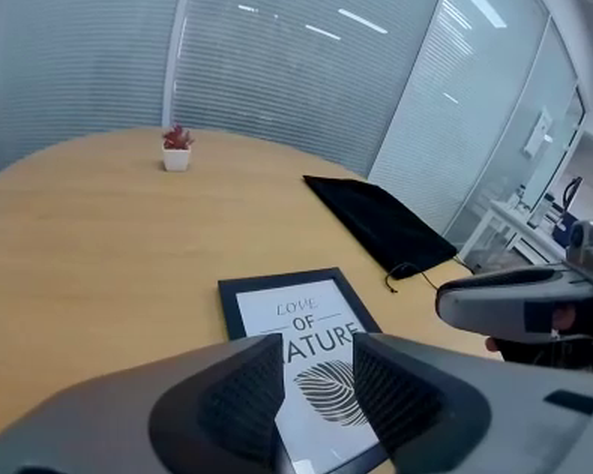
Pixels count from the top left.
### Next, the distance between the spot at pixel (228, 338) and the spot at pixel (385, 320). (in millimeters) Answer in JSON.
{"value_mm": 180}

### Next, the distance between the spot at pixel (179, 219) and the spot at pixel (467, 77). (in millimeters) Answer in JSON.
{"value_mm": 1707}

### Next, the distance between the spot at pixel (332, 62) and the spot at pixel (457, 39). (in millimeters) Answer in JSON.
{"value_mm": 808}

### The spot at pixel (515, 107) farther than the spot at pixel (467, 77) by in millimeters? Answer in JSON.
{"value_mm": 175}

